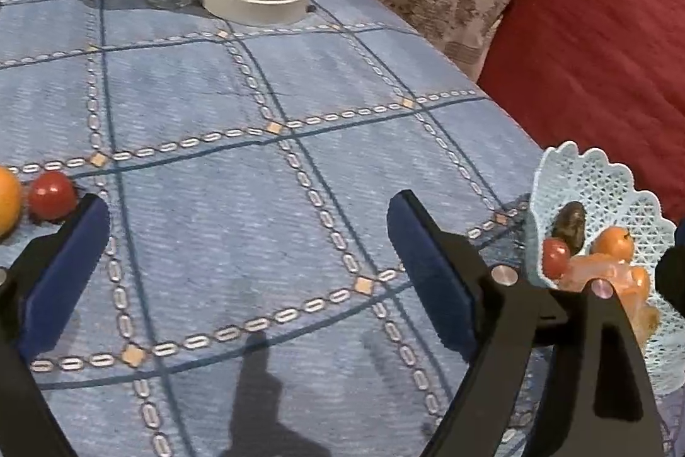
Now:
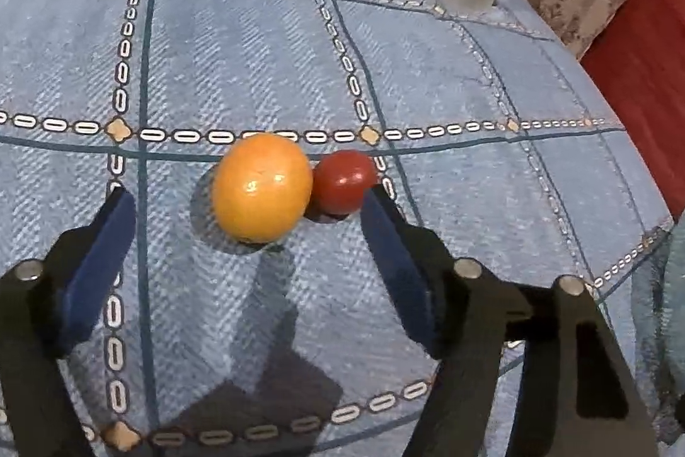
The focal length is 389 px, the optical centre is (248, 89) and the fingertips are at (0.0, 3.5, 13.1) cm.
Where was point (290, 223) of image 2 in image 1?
[8, 225]
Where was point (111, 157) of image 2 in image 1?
out of view
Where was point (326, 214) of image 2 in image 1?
[45, 220]
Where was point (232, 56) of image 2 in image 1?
[4, 115]
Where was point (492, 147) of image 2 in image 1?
[230, 153]
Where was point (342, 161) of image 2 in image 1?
[44, 180]
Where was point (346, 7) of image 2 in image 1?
[115, 56]
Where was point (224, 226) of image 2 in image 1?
out of view
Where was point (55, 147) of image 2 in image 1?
out of view
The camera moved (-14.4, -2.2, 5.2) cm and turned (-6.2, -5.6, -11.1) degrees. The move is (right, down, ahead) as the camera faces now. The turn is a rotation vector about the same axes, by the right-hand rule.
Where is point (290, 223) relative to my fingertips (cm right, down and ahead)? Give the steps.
Same point in image 1: (8, 225)
Lens distortion: too large to triangulate
Estimated depth ≈ 13.8 cm
Right of the camera ≈ 1.6 cm
Down from the camera ≈ 5.0 cm
Offset = (right, down, depth) − fingertips = (1.6, 5.0, 13.8) − (0.0, 3.5, 13.1) = (1.6, 1.5, 0.7) cm
Between the fingers? maybe
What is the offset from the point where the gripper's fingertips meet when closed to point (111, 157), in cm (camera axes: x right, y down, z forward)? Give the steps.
Same point in image 1: out of view, so can't triangulate
Estimated depth ≈ 16.1 cm
Right of the camera ≈ -6.0 cm
Down from the camera ≈ 3.0 cm
Offset = (right, down, depth) − fingertips = (-6.0, 3.0, 16.1) − (0.0, 3.5, 13.1) = (-6.0, -0.5, 3.0) cm
Between the fingers? no
